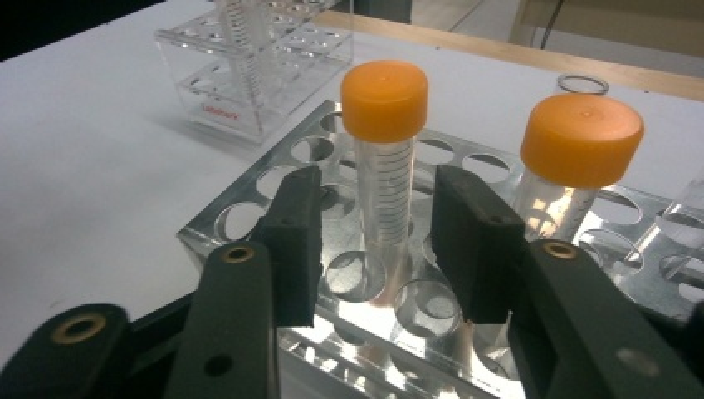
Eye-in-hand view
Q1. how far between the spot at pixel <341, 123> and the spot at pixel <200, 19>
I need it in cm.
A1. 18.4cm.

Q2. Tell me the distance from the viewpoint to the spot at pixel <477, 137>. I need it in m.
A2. 0.285m.

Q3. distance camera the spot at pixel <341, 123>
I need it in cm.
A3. 17.5cm.

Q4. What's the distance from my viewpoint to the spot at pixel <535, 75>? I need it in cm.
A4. 35.2cm.

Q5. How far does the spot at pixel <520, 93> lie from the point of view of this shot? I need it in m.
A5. 0.328m.

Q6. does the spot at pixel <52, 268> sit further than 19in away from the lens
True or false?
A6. False.

